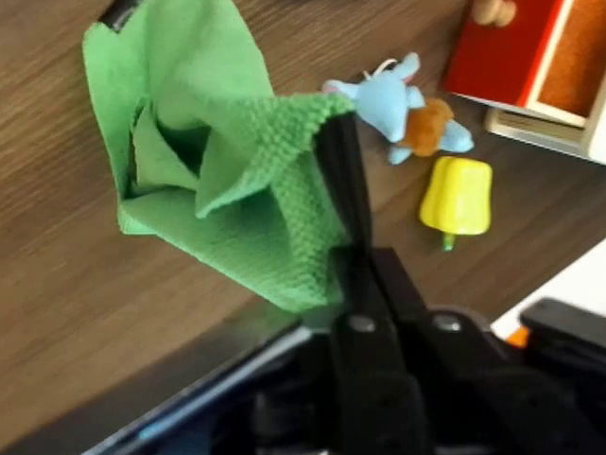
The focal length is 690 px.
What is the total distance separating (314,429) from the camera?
0.409 ft

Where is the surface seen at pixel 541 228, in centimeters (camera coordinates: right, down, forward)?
(19.7, 0.1, 59.2)

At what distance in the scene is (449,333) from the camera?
5.15 inches

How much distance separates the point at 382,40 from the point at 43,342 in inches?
12.40

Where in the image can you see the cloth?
(209, 88)

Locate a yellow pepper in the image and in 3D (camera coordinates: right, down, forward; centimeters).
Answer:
(456, 200), at (11.1, -2.0, 51.5)

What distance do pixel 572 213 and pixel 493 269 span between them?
0.084m

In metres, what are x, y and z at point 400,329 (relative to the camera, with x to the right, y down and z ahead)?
(0.018, 0.020, 0.135)

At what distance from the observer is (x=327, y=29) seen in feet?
1.542

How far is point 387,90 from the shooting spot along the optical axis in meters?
0.473

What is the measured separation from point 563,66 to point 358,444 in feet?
1.395

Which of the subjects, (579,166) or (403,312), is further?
(579,166)

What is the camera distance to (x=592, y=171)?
593 millimetres

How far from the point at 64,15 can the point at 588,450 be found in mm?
392

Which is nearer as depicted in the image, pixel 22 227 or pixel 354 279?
pixel 354 279

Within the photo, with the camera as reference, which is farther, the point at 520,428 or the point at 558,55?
the point at 558,55

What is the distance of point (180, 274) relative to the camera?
48.9 centimetres

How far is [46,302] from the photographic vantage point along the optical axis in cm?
45.9

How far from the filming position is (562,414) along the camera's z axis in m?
0.104
